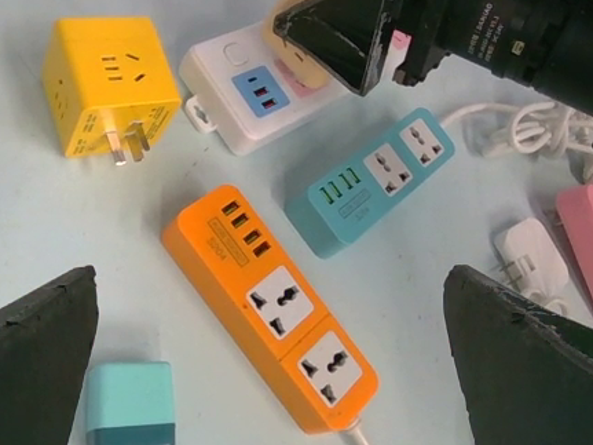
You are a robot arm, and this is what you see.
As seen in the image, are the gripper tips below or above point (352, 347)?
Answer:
Above.
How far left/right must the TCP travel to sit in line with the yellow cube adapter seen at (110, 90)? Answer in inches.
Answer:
Left: 3.4 inches.
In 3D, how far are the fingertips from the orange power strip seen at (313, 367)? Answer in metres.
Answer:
0.213 metres.
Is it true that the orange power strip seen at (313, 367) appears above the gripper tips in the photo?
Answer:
No.
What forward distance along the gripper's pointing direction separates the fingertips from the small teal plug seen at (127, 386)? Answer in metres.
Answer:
0.042 metres.
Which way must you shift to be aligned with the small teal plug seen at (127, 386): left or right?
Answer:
Left.
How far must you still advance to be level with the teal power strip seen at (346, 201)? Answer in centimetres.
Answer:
18.4 centimetres.
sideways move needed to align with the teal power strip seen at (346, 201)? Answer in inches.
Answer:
Right: 2.0 inches.
